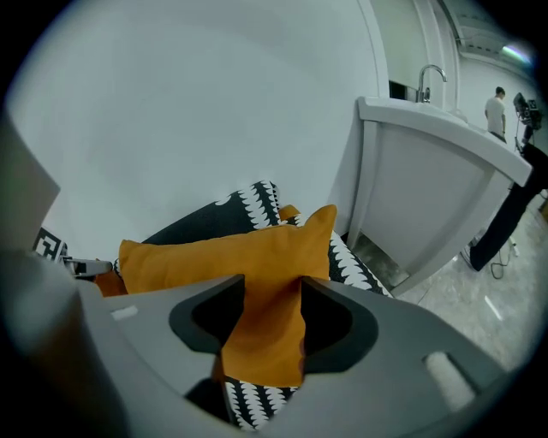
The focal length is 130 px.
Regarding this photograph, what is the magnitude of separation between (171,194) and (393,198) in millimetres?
723

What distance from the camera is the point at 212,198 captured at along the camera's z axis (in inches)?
13.44

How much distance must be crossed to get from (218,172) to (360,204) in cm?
61.0

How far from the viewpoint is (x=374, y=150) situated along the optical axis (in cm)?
36.6

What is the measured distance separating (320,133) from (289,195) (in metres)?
0.220

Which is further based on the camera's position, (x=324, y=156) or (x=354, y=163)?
(x=354, y=163)

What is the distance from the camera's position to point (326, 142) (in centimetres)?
36.8

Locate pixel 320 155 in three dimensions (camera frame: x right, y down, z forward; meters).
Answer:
(0.153, -0.197, 0.389)

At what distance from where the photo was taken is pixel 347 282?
0.641 ft

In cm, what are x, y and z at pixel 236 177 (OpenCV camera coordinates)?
(-10.0, -10.2, 33.5)

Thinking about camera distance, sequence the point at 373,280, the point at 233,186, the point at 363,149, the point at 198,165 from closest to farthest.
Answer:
the point at 373,280 < the point at 198,165 < the point at 233,186 < the point at 363,149

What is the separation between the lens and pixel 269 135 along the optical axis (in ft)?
0.986

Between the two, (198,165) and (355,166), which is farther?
(355,166)

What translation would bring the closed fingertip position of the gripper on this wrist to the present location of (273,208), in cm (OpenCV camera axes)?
(0.6, -7.1, 23.7)

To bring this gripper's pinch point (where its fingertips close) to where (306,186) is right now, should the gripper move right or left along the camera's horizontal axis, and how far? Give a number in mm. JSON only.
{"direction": "right", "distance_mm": 124}

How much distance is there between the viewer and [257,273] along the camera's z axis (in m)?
0.093

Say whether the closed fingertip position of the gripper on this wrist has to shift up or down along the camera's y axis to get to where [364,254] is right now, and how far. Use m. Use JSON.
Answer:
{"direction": "down", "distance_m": 0.222}

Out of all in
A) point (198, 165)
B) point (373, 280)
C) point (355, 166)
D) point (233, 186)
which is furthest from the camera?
point (355, 166)

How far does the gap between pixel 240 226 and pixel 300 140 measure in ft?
0.955

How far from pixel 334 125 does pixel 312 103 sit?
10.6 cm

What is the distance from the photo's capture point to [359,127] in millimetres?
369

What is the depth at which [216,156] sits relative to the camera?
0.936 ft

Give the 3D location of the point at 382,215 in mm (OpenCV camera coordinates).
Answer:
(466, 0, 462)

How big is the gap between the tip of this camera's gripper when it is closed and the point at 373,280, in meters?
0.224

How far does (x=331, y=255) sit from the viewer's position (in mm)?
244

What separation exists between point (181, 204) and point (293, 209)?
33.7cm

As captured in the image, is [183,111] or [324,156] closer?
[183,111]
